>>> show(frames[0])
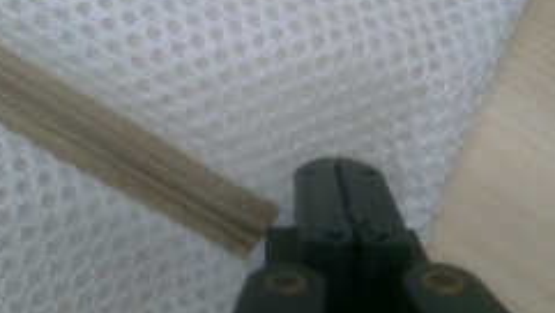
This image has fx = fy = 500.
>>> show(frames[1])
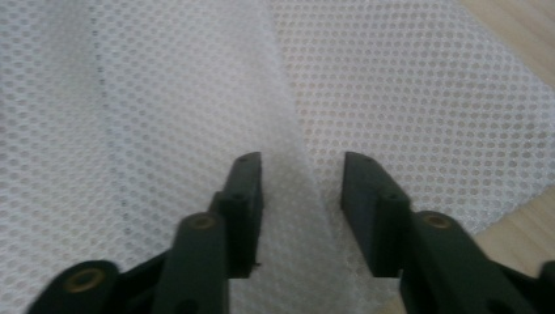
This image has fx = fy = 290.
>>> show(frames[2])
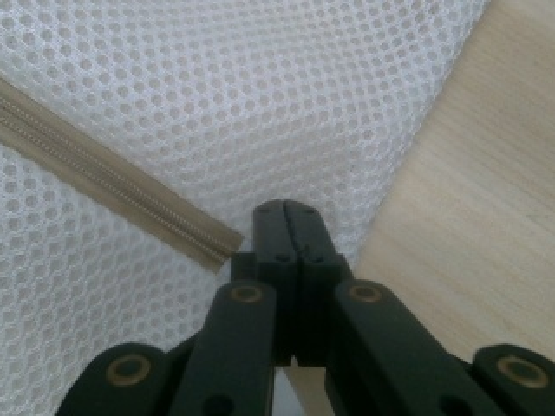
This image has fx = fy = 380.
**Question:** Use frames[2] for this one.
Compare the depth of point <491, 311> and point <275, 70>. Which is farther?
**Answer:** point <491, 311>

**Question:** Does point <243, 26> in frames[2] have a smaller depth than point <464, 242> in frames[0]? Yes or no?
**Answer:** yes

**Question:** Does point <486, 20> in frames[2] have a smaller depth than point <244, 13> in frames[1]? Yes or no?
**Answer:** yes

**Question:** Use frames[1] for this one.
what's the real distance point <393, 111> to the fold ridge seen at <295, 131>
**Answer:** about 0.042 meters

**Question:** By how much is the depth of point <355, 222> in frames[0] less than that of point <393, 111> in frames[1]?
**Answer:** 0.041 meters

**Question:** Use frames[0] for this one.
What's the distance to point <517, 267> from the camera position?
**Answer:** about 0.136 meters

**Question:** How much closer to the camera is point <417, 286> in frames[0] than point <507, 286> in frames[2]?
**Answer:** 0.055 meters

